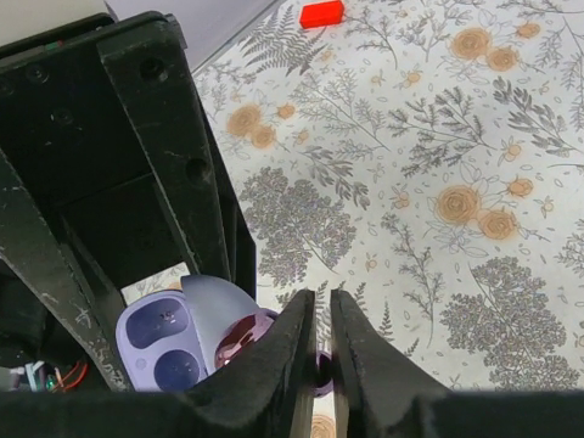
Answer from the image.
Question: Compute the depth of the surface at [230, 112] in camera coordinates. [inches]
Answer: approx. 25.4 in

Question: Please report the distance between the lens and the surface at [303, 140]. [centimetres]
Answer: approx. 57.7 cm

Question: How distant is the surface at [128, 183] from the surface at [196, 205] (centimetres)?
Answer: approx. 3.6 cm

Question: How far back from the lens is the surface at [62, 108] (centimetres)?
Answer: approx. 16.5 cm

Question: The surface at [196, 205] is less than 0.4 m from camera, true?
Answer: yes

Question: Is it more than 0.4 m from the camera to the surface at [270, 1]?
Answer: yes

